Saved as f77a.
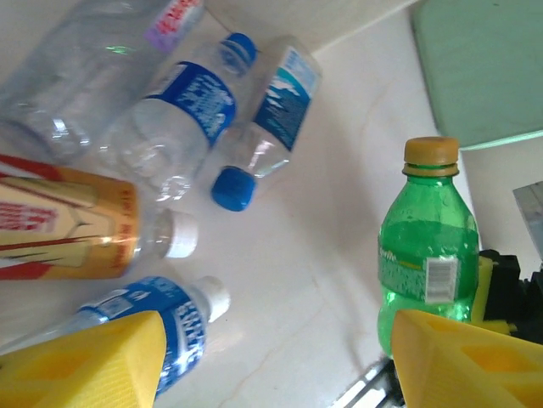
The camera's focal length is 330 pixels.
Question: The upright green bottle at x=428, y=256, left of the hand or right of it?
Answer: right

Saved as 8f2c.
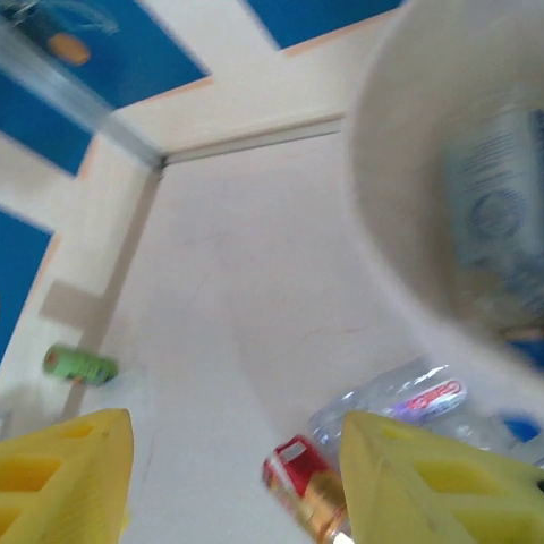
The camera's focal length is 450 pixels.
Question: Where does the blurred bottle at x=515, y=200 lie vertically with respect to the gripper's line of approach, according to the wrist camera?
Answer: That's 2 mm up, gripper frame.

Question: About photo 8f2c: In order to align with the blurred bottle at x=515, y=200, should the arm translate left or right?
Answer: I'm going with right.

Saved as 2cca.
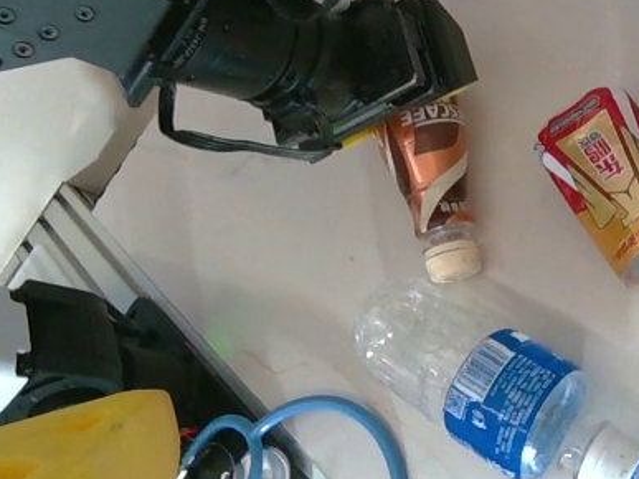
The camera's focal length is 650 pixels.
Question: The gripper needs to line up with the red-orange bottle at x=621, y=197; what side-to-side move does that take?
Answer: Roughly 95 mm right for the red-orange bottle at x=621, y=197.

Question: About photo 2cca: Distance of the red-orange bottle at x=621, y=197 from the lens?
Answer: It's 312 mm away.

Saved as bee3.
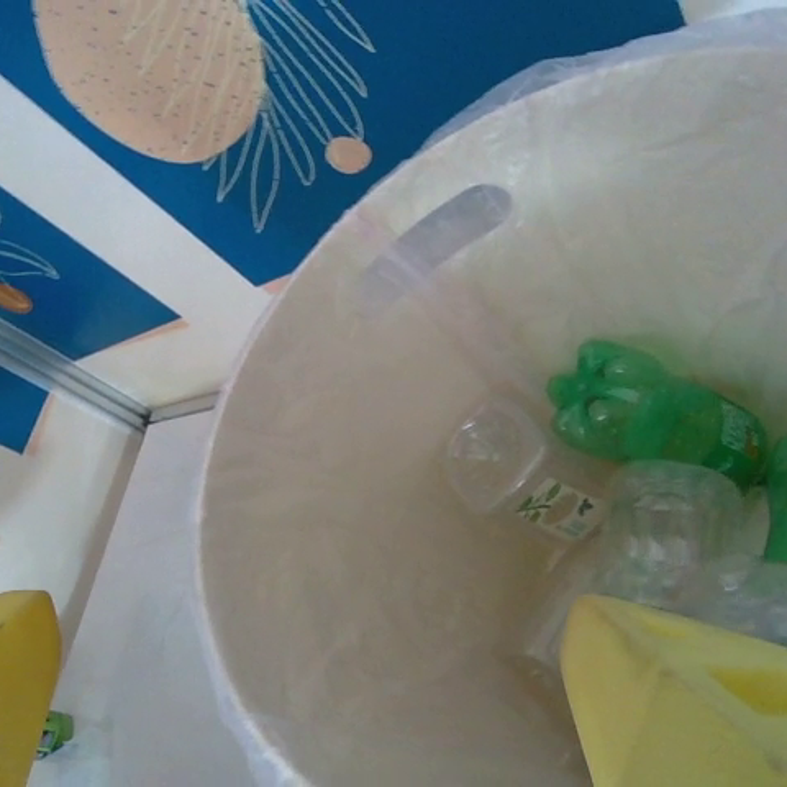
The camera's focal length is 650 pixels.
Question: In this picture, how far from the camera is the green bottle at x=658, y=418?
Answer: Maybe 326 mm.

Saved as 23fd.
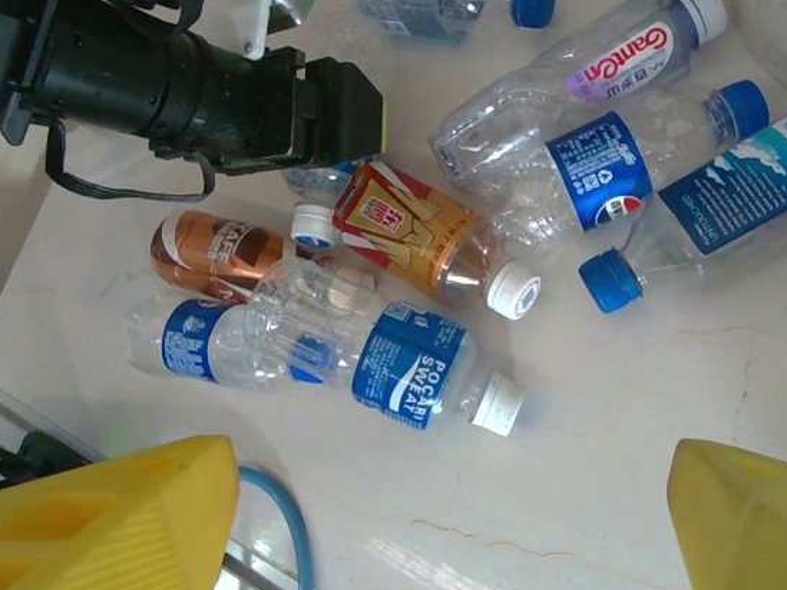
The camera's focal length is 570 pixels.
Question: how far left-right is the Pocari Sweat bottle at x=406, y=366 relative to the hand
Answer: Just about 24 mm left.

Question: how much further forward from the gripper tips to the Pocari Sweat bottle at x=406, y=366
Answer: Around 170 mm to go.

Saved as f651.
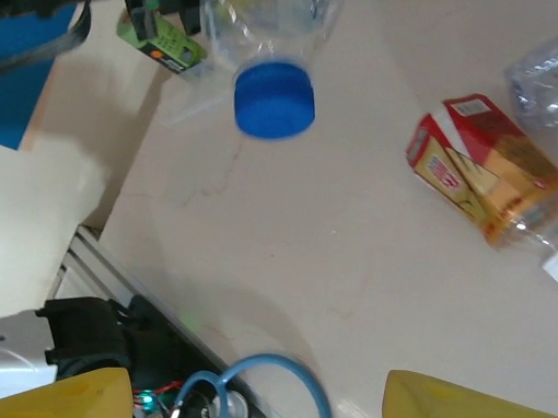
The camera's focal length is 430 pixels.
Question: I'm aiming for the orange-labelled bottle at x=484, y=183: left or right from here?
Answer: Right.

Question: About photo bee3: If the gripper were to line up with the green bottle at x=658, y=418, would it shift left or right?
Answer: Pretty sure it's right.

